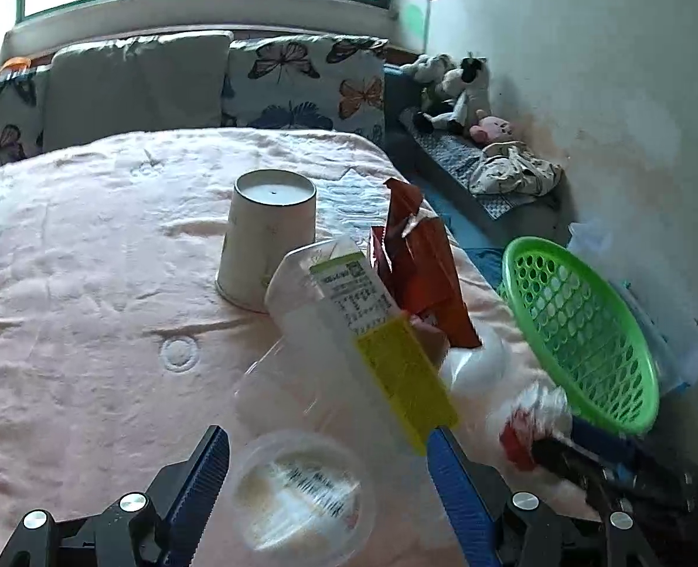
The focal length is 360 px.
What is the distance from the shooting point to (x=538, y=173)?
3.093ft

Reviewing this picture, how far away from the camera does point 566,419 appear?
17.9 centimetres

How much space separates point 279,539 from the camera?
117mm

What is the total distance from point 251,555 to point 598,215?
1154mm

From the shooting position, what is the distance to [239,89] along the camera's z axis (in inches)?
37.70

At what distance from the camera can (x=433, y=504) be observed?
6.86 inches

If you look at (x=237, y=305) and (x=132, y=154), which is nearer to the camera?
(x=237, y=305)

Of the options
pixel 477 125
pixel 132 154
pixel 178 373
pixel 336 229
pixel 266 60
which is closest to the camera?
pixel 178 373

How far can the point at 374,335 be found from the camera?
157mm

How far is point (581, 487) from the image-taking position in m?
0.133

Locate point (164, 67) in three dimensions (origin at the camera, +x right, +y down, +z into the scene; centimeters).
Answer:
(-51.2, -66.3, 82.2)

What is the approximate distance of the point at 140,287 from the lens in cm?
23.8

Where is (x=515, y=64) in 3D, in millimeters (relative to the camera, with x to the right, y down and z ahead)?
(615, -833, 1052)

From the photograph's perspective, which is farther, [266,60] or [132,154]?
[266,60]

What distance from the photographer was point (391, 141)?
131.5cm

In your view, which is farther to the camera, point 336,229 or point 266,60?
point 266,60

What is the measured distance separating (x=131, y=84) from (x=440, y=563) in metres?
1.199

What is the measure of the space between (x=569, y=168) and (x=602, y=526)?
119.3 cm

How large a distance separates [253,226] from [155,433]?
0.436 ft

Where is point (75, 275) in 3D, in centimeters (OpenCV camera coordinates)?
(-21.9, -1.6, 23.2)

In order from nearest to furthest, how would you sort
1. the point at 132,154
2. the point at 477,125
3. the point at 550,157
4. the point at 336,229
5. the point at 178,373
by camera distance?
the point at 178,373
the point at 336,229
the point at 132,154
the point at 550,157
the point at 477,125

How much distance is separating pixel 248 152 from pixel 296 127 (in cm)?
70.3

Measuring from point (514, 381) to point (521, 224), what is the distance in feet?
2.817
